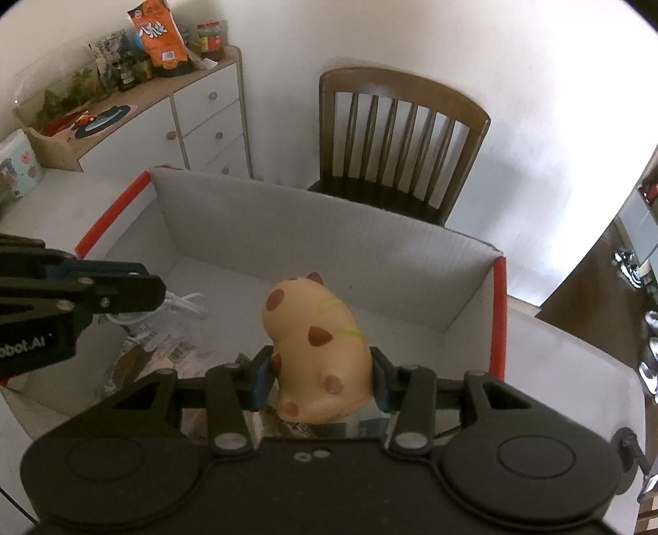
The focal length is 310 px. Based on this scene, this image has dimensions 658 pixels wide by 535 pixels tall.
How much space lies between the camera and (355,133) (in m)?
0.818

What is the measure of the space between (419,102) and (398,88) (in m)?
0.065

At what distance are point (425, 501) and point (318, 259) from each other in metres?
0.206

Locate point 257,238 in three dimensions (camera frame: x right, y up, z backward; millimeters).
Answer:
(-53, 34, -240)

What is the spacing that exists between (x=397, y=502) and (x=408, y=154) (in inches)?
35.84

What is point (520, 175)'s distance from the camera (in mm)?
733

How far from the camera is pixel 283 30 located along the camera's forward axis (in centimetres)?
64.3

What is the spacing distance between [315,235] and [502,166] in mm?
807

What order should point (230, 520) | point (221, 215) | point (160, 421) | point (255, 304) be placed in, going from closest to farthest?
1. point (230, 520)
2. point (160, 421)
3. point (221, 215)
4. point (255, 304)

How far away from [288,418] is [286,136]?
3.292ft

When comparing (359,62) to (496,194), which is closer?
(359,62)

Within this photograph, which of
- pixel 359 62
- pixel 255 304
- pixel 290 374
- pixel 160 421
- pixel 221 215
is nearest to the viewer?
pixel 160 421

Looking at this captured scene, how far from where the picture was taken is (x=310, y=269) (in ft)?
0.822

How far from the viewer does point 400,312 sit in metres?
0.256

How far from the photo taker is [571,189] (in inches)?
26.39

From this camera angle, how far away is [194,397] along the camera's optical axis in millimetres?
80

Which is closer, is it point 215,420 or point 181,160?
point 215,420

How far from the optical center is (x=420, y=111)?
0.715 meters

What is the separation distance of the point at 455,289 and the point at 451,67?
2.317 feet

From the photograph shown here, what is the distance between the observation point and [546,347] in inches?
9.90

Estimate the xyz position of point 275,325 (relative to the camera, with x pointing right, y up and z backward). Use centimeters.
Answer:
(-2.1, -1.9, -13.1)

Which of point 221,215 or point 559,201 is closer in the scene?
point 221,215

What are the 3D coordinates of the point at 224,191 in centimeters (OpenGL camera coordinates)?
(-7.2, 6.6, -21.0)
